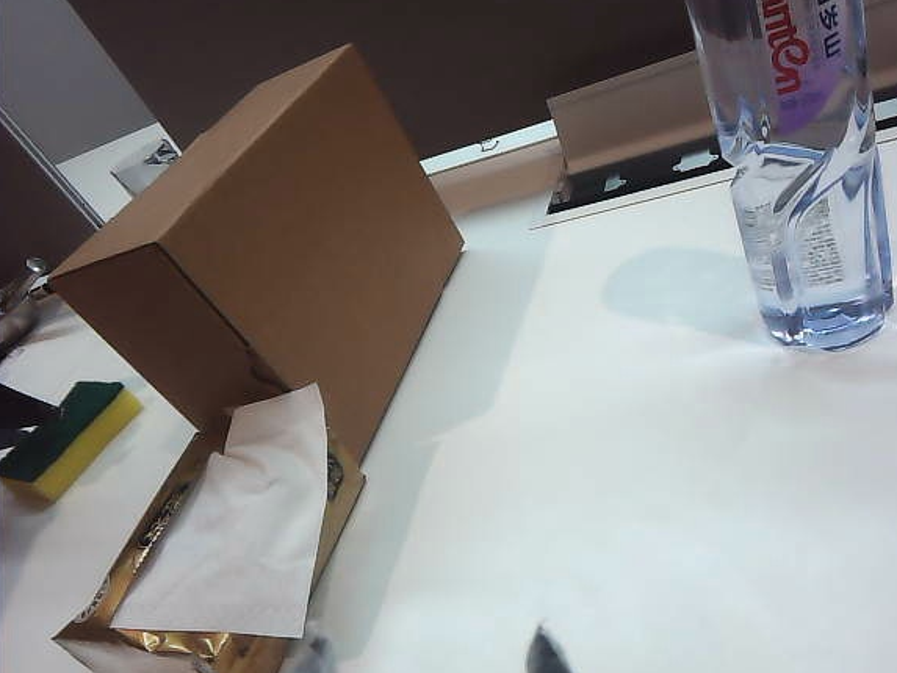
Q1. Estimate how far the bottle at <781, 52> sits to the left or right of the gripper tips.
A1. 106 millimetres right

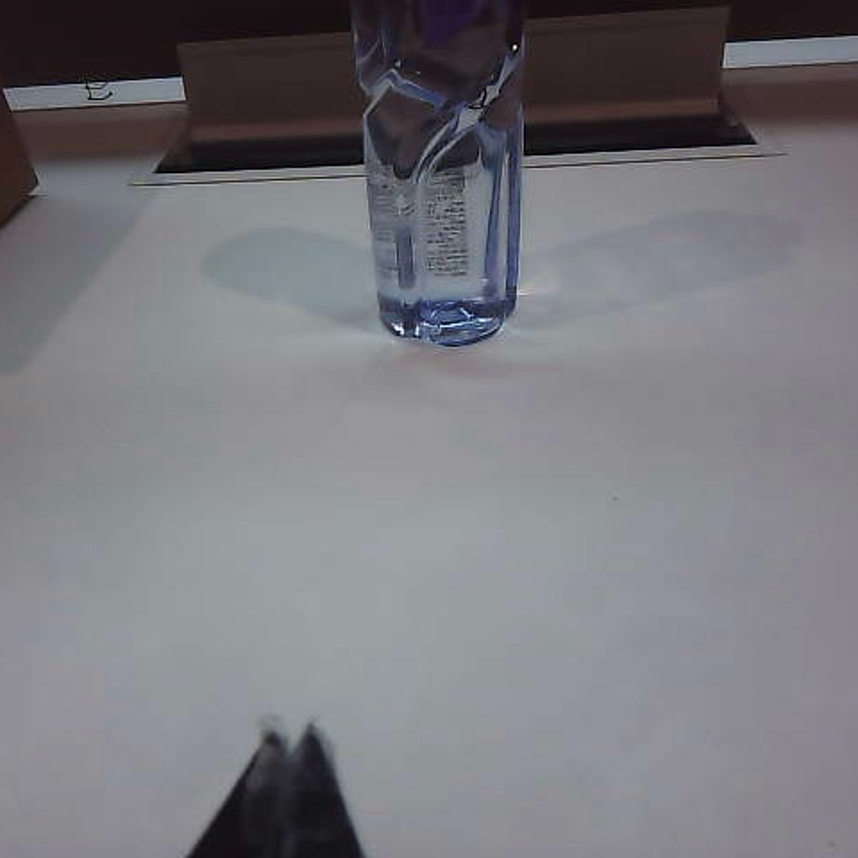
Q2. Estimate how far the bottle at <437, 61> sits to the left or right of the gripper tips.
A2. 26 millimetres right

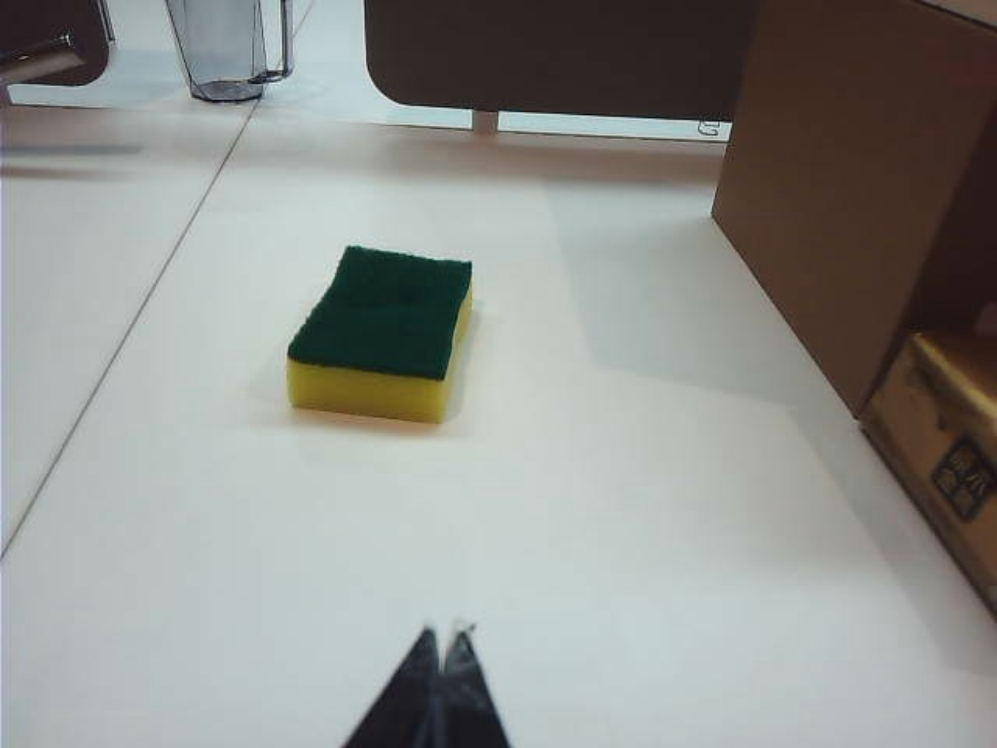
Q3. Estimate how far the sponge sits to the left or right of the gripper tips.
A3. 55 millimetres left

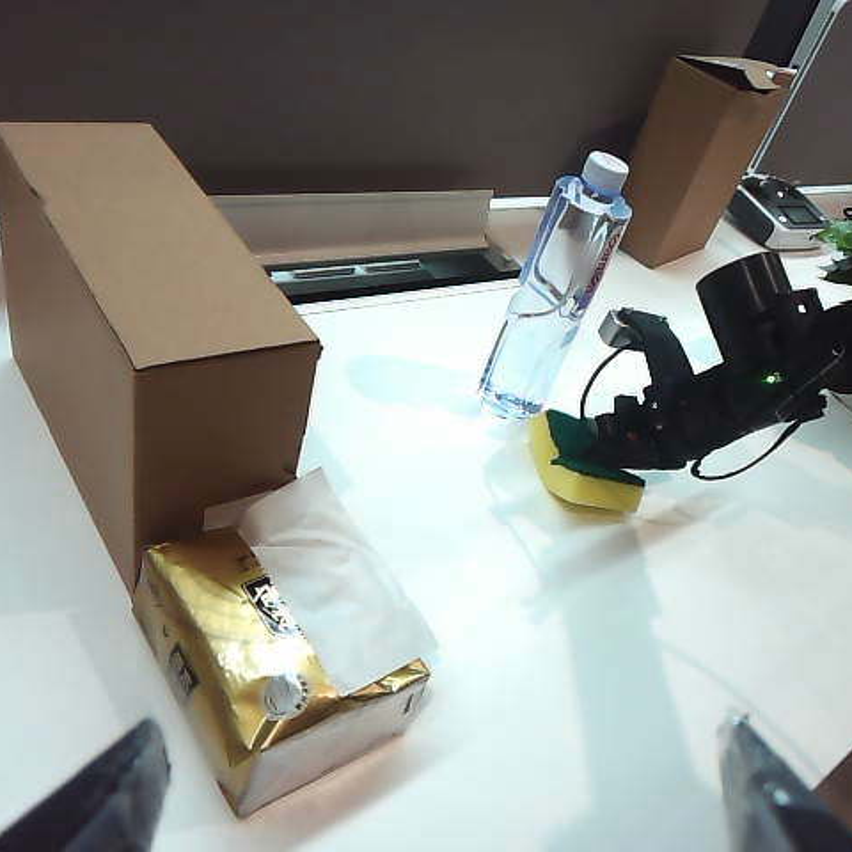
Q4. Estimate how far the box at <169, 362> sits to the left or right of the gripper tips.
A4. 152 millimetres left

